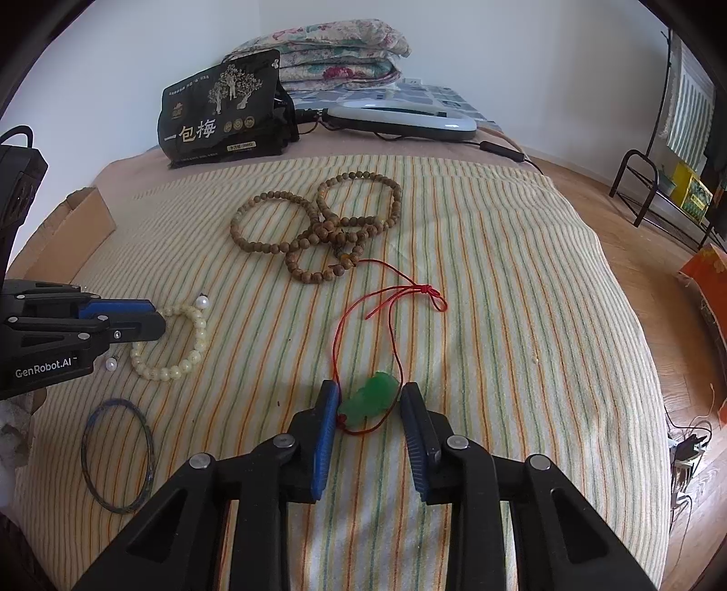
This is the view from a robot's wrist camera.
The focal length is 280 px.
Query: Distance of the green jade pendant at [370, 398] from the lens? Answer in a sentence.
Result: I'd estimate 121 mm.
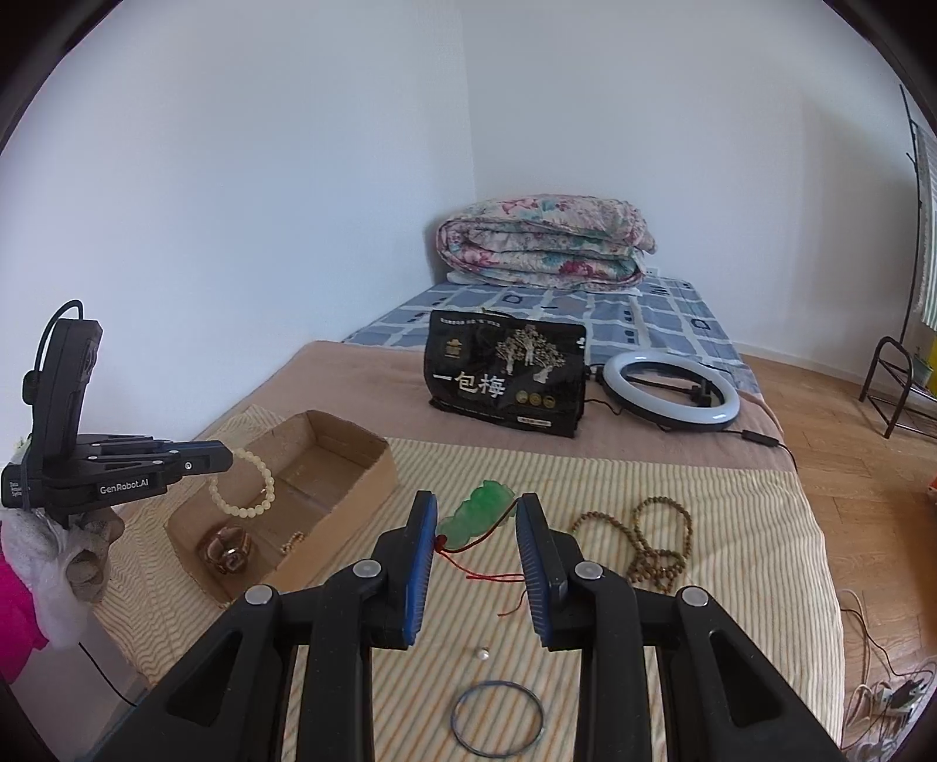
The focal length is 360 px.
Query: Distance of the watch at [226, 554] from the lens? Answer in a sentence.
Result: I'd estimate 294 mm.
